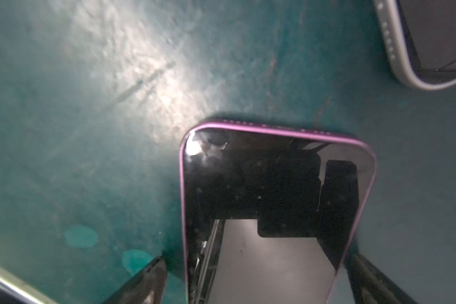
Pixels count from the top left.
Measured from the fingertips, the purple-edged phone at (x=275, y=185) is 5 cm away.
